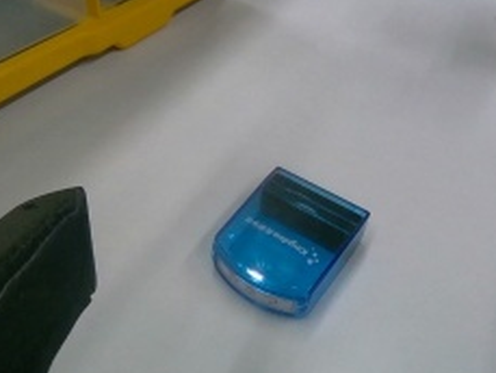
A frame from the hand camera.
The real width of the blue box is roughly 2.0 inches.
